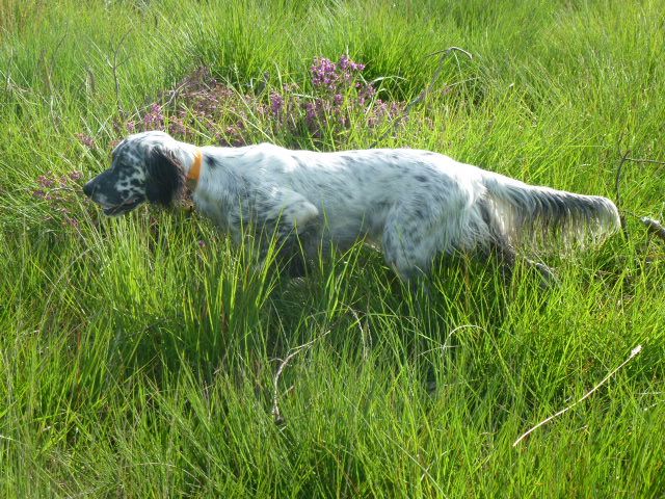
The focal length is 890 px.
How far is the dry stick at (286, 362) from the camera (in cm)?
276.9
